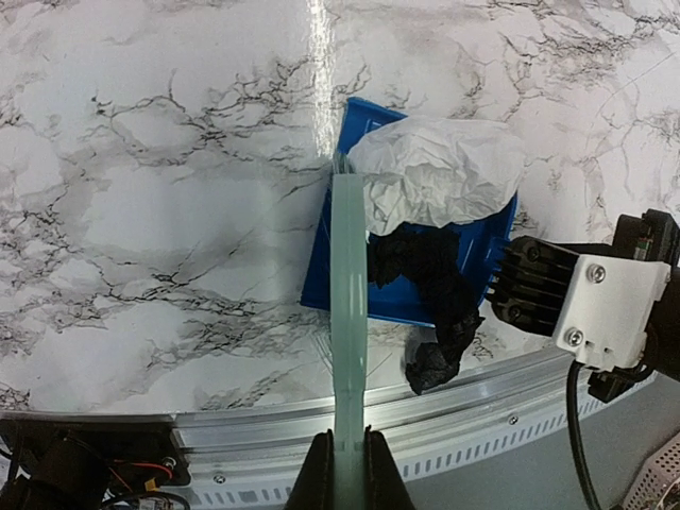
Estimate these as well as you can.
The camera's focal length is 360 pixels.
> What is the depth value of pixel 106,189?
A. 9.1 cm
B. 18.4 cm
B. 18.4 cm
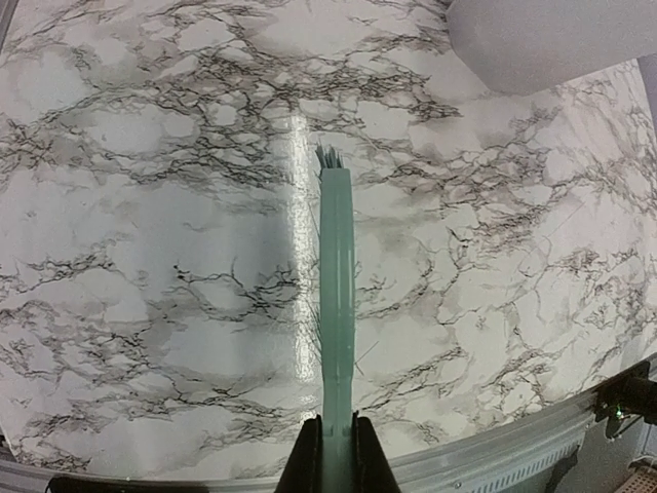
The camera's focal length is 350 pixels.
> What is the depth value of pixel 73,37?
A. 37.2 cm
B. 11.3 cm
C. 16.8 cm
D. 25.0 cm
D. 25.0 cm
